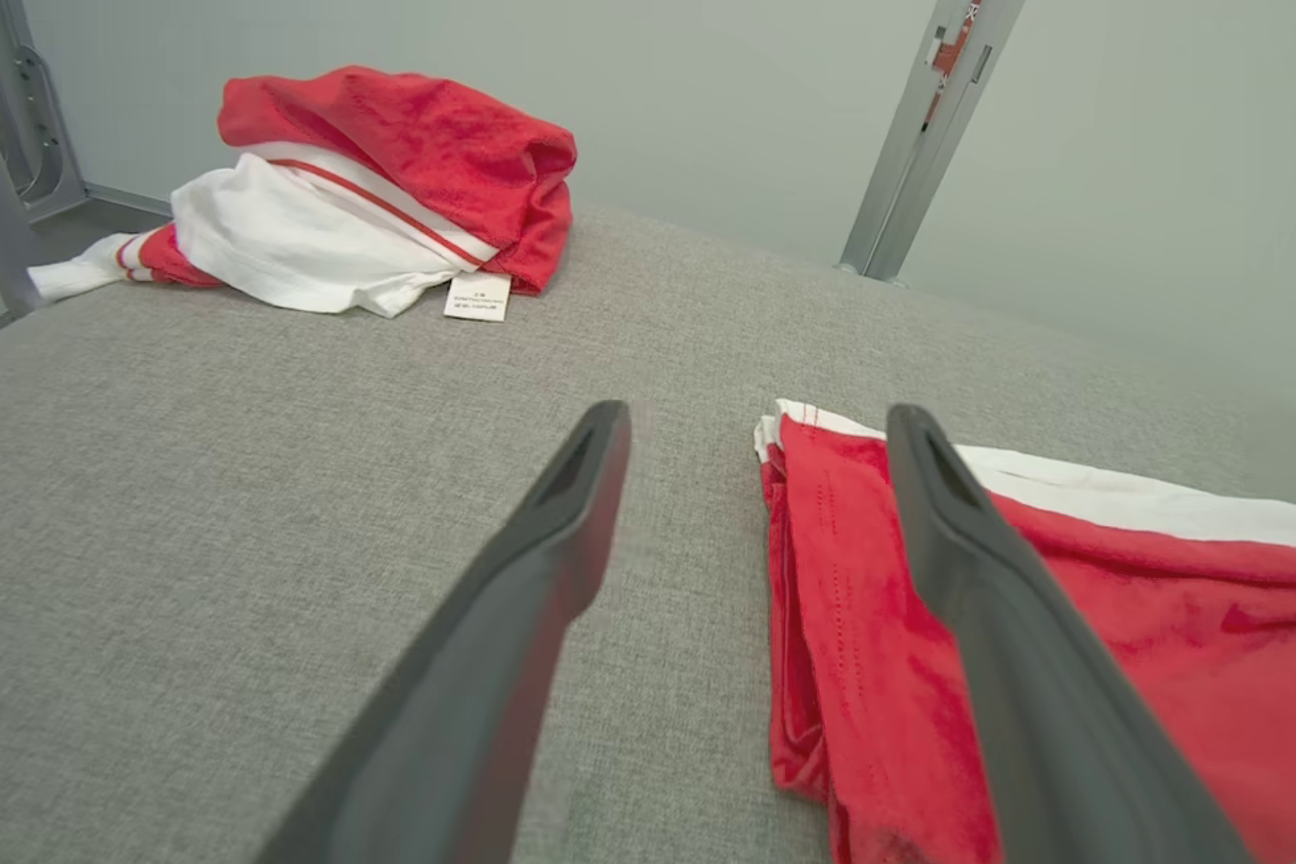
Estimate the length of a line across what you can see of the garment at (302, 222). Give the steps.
Real size ≈ 9.8 cm
Endpoints: (299, 309), (309, 81)
Apparent size = √((309 − 299)² + (309 − 81)²) = 228 px
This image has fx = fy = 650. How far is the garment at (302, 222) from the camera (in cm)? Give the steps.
Distance = focal length × real size / apparent size = 650 × 9.8 / 228 = 27.9 cm
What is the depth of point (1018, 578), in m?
0.07
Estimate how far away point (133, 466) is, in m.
0.20
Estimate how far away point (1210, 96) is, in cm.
63.0
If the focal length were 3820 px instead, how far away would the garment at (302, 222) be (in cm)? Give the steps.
Distance = focal length × real size / apparent size = 3820 × 9.8 / 228 = 164.2 cm
